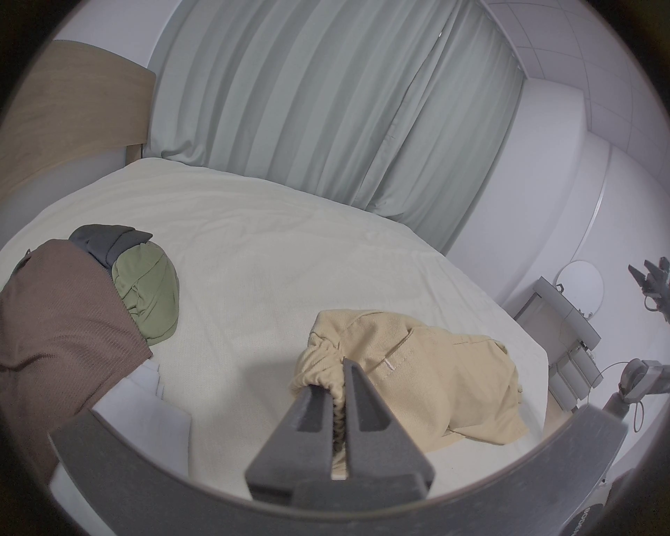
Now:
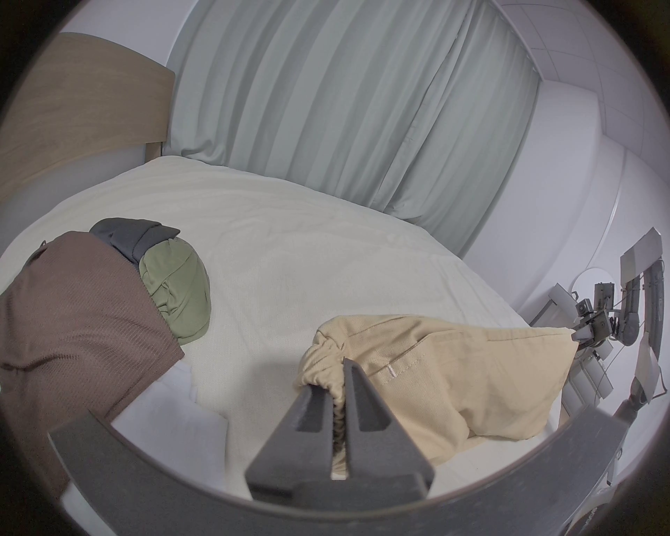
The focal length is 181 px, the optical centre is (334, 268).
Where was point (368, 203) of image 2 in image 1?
[350, 201]
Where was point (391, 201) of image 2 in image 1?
[373, 199]
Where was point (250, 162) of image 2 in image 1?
[230, 162]
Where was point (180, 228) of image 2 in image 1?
[153, 232]
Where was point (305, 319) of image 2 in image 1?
[271, 319]
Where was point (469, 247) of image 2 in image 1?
[453, 243]
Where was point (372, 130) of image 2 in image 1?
[353, 128]
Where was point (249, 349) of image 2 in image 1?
[214, 348]
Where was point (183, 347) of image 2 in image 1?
[152, 347]
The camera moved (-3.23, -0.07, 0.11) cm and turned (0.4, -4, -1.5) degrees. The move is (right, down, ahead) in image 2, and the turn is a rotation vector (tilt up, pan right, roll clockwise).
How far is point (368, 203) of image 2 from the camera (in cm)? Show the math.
In image 1: (350, 201)
Lens distortion: small
Corrected for the turn = (350, 201) rotated by (-0.4, 4, 1.5) degrees = (365, 202)
Parallax in x = 365 - 368 = -3 px, too small to triangulate
Depth by eye: about 125.6 cm
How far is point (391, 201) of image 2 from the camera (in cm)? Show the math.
In image 1: (373, 199)
Lens distortion: small
Corrected for the turn = (373, 199) rotated by (-0.4, 4, 1.5) degrees = (388, 200)
Parallax in x = 388 - 391 = -3 px, too small to triangulate
Depth by eye: about 133.0 cm
